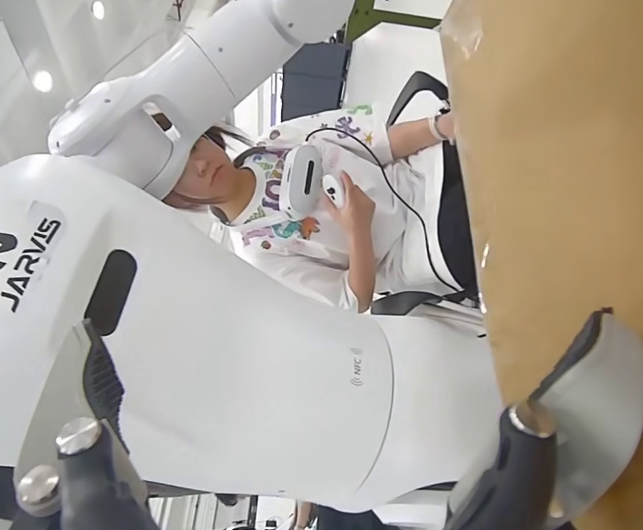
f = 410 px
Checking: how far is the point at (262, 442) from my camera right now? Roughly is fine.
13 in.
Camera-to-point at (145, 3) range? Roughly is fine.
234 in.
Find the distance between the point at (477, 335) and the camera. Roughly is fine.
19 in.
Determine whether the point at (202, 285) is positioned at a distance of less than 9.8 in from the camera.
No.
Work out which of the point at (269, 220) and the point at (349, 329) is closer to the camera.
The point at (349, 329).
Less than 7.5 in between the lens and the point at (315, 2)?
No.
